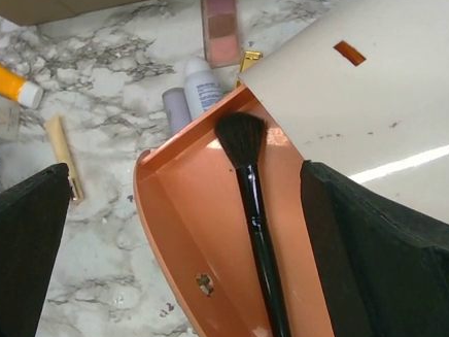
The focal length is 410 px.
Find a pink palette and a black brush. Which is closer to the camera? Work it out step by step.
Pink palette: pixel (222, 25), depth ≈ 51.4 cm
Black brush: pixel (256, 199), depth ≈ 27.5 cm
Depths: 27.5 < 51.4
Closer to the camera: black brush
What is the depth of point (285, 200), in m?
0.277
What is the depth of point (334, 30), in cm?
24.2
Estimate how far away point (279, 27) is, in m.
0.498
